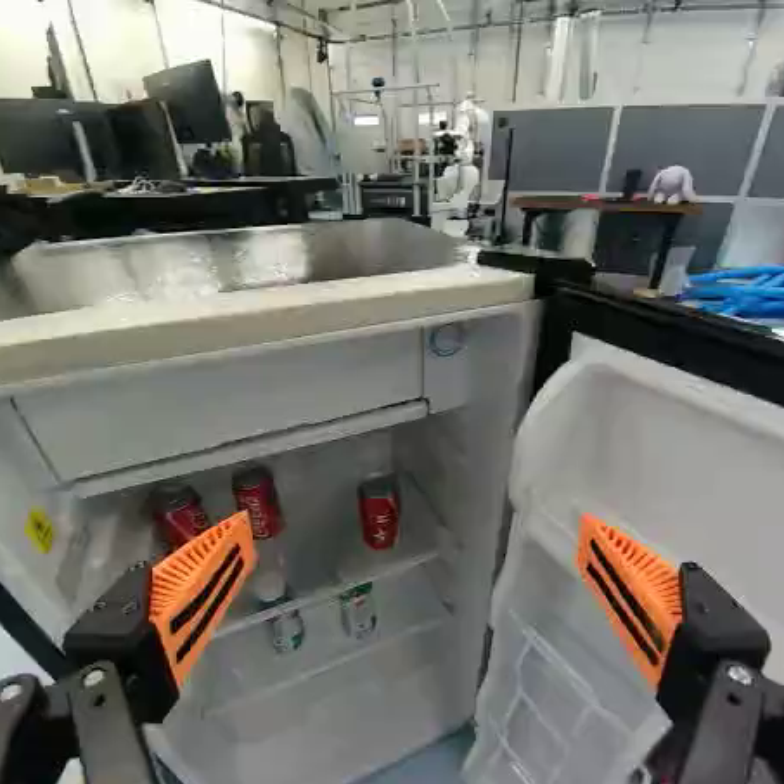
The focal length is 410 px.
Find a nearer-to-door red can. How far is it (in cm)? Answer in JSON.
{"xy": [378, 513], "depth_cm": 56.1}
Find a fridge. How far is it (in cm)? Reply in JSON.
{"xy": [244, 322], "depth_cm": 25.4}
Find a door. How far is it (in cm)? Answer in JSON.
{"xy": [710, 476], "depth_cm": 26.4}
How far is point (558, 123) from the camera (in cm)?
271.2
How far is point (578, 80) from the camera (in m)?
3.06
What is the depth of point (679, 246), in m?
2.84
